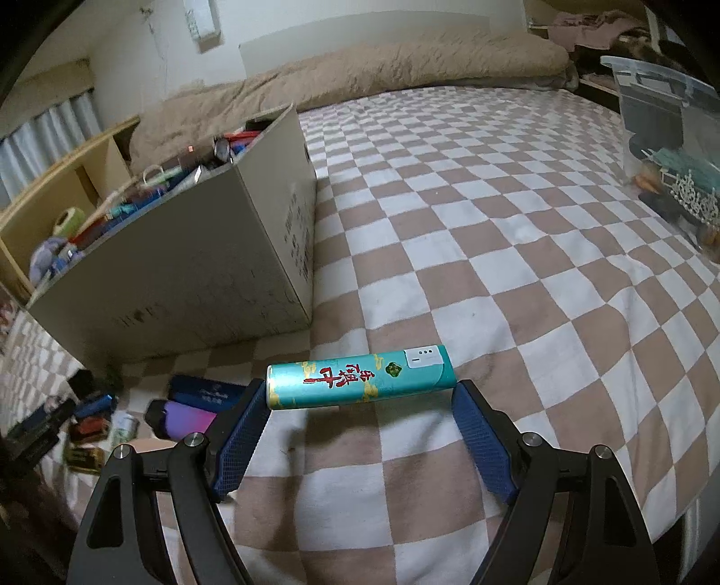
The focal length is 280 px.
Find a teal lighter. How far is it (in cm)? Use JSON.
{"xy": [376, 376], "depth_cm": 10.9}
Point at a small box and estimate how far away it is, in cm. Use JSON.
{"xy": [213, 265], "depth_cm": 13.3}
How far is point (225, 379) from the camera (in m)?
0.16
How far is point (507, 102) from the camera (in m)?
0.52
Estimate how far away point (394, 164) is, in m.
0.32
